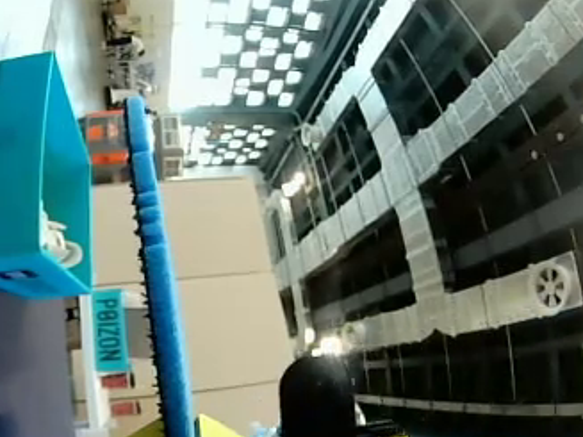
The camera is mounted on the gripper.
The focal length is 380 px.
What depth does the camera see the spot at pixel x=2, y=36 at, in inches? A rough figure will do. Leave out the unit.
78

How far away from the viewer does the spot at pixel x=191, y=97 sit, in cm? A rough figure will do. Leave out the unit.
807

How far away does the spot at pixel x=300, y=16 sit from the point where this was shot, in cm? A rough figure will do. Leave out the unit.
722

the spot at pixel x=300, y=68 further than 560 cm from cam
yes

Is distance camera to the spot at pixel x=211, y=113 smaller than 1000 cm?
yes

